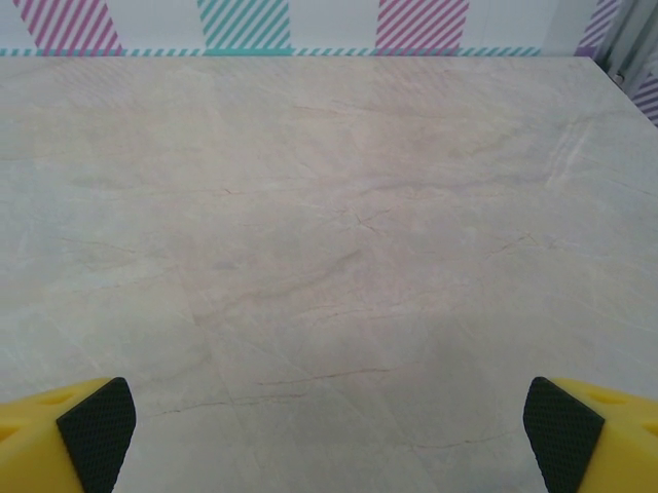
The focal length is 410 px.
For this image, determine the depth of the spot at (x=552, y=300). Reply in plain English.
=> The range from the camera to the spot at (x=552, y=300) is 20.7 cm.
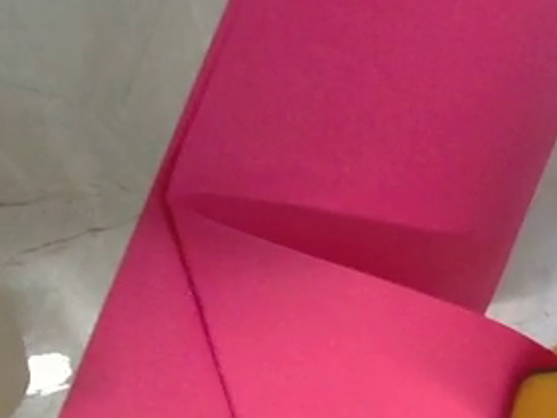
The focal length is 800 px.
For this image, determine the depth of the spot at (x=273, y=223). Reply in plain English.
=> The range from the camera to the spot at (x=273, y=223) is 12.0 cm.
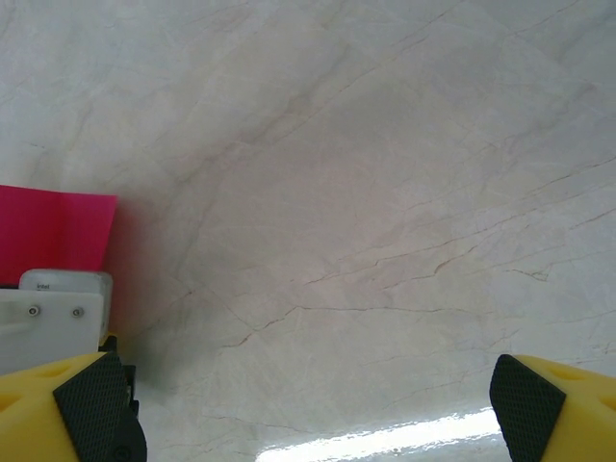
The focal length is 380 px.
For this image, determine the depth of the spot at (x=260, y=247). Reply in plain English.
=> The range from the camera to the spot at (x=260, y=247) is 26.0 cm.
